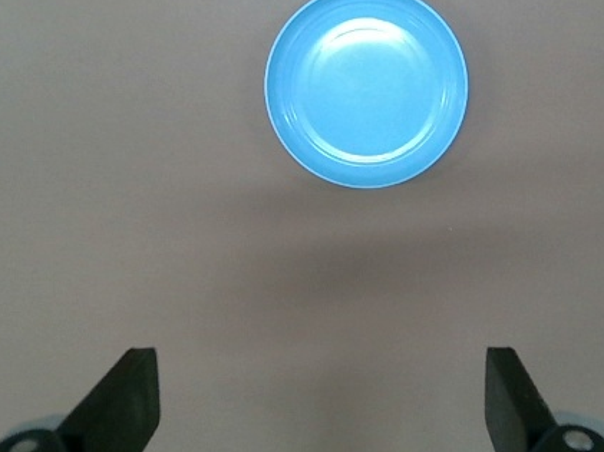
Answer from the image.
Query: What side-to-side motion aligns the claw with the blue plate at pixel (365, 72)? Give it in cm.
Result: 1.6 centimetres right
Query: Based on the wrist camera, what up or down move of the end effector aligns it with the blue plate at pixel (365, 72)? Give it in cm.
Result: 10.5 centimetres up
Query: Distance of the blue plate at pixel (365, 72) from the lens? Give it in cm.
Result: ~55.7 centimetres
